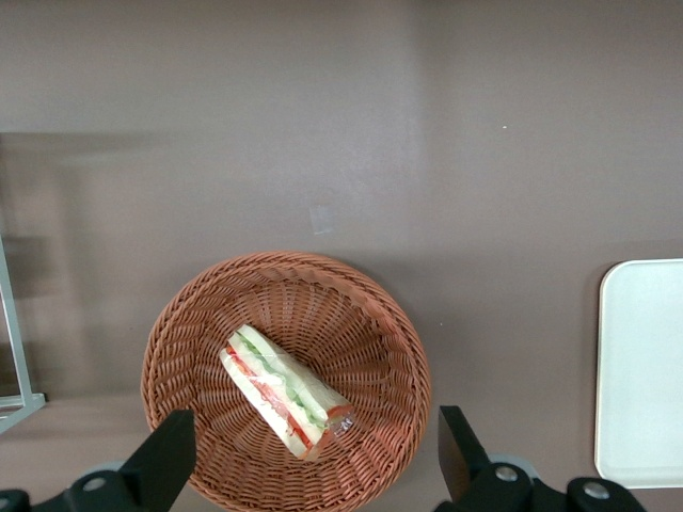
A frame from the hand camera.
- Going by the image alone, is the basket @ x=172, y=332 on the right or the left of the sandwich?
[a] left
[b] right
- a
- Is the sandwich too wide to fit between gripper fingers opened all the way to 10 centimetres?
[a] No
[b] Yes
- a
